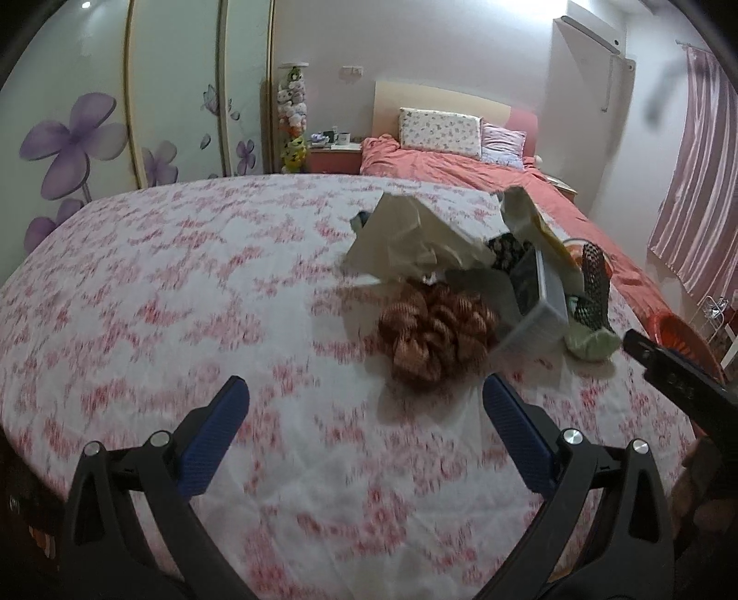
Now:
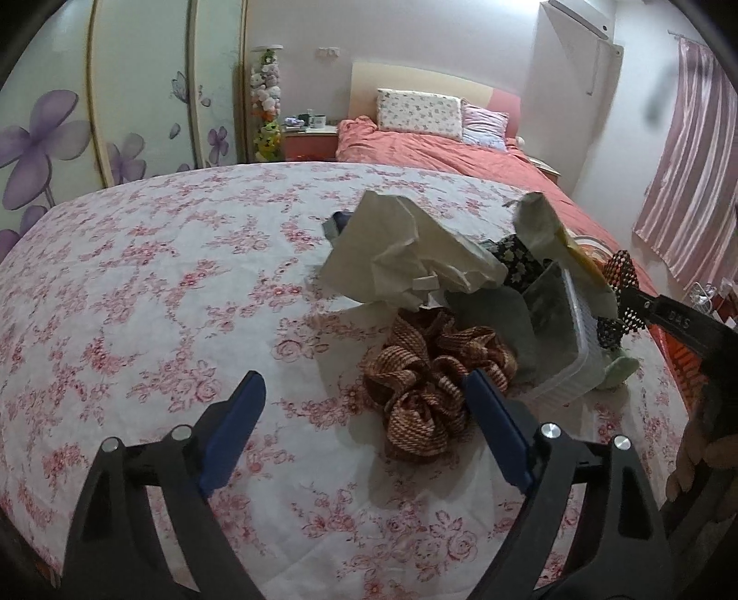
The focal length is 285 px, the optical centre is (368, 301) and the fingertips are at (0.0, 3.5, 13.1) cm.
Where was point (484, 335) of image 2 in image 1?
[471, 297]
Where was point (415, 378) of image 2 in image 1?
[416, 323]
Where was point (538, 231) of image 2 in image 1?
[520, 219]
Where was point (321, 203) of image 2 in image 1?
[348, 208]
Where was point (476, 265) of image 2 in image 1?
[466, 247]
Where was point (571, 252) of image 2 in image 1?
[546, 236]
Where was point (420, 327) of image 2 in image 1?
[422, 291]
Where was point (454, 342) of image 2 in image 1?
[448, 302]
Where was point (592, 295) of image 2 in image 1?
[564, 274]
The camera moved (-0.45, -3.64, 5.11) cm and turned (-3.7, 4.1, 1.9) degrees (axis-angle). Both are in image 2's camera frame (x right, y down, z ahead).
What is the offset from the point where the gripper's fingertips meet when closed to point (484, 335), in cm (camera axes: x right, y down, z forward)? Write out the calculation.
Same point in image 1: (471, 297)
Lens distortion: small
Corrected for the turn = (471, 297) rotated by (3.7, -4.1, -1.9) degrees = (448, 276)
Disparity in y = 276 − 335 = -59 px
Pixels from centre = 276 − 301 = -25 px
Depth = (focal length × move down − pixels from centre × move ahead) ÷ disparity = (285 × (-3.64) − (-25) × 5.11) ÷ (-59) = (-1037.4 − (-127.75)) ÷ (-59) = -909.65 ÷ (-59) = 15.4 cm
Right of the camera ≈ 6.7 cm
Down from the camera ≈ 2.0 cm
Offset = (right, down, depth) − fingertips = (6.7, 2.0, 15.4) − (0.0, 3.5, 13.1) = (6.7, -1.5, 2.3) cm
Would closing now pinch that exact spot? no
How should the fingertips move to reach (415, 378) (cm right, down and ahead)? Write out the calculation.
Same point in image 1: (416, 323)
Lens distortion: small
Corrected for the turn = (416, 323) rotated by (3.7, -4.1, -1.9) degrees = (396, 303)
Disparity in y = 303 − 378 = -75 px
Pixels from centre = 303 − 301 = 2 px
Depth = (focal length × move down − pixels from centre × move ahead) ÷ disparity = (285 × (-3.64) − 2 × 5.11) ÷ (-75) = (-1037.4 − 10.22) ÷ (-75) = -1047.62 ÷ (-75) = 14.0 cm
Right of the camera = (x − centre x) × depth ÷ focal length = (415 − 368) × 14.0 ÷ 285 = 2.3 cm
Down from the camera = (y − centre y) × depth ÷ focal length = (378 − 301) × 14.0 ÷ 285 = 3.8 cm
Offset = (right, down, depth) − fingertips = (2.3, 3.8, 14.0) − (0.0, 3.5, 13.1) = (2.3, 0.3, 0.9) cm
Would closing now pinch that exact spot? maybe
